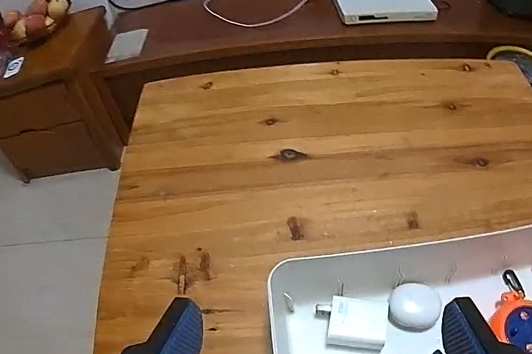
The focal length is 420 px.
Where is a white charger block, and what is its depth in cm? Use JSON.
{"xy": [356, 323], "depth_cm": 38.0}
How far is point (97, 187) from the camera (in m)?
1.332
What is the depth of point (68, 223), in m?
1.240
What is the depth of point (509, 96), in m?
0.620
